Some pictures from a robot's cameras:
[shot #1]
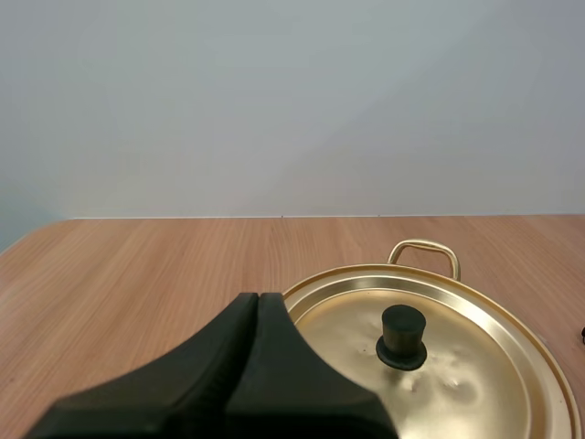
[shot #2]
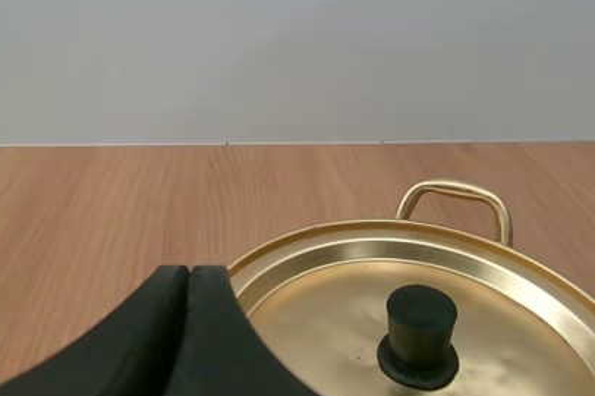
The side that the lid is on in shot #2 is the right.
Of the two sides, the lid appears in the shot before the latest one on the right.
